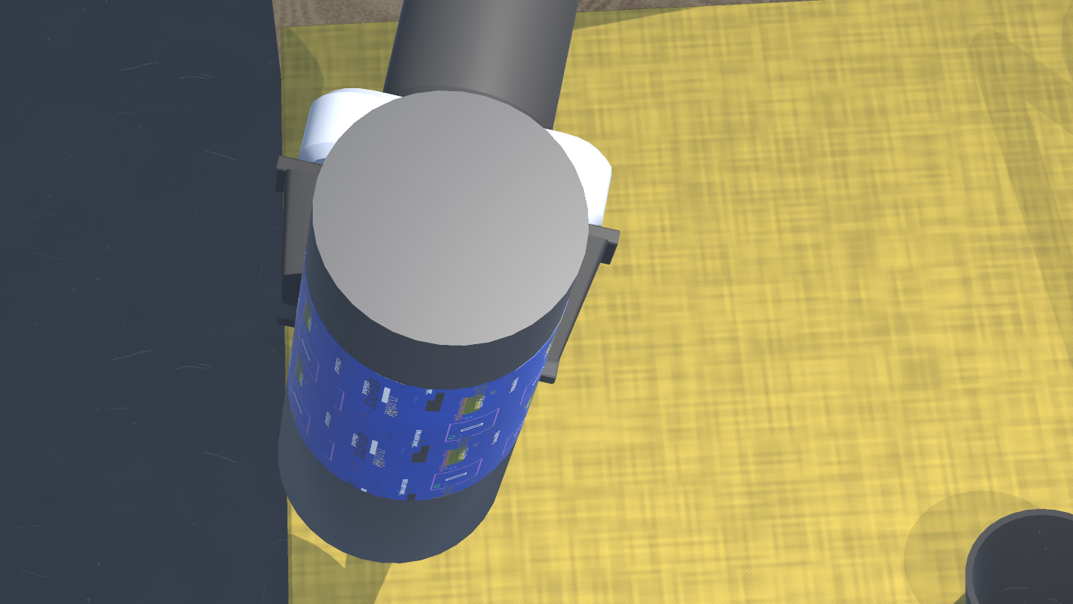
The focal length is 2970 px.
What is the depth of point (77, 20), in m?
2.49
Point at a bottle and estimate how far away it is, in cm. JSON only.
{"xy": [424, 320], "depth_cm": 92.5}
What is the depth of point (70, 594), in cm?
217.8
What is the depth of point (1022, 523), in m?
1.27
